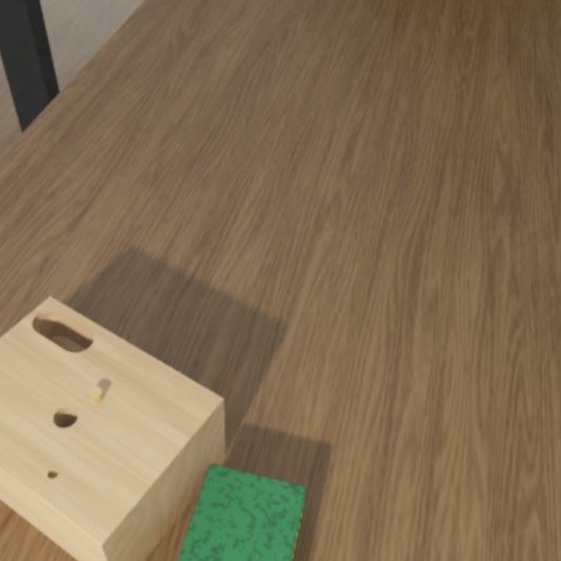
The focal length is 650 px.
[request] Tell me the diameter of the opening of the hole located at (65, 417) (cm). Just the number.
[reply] 1.5
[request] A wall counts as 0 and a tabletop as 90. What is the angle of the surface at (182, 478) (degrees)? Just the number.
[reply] 0
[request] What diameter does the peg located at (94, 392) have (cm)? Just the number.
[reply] 0.9
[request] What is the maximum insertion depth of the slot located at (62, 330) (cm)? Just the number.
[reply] 2.9
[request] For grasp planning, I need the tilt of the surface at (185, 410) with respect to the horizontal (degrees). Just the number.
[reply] 0
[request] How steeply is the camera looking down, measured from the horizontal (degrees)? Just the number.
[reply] 46
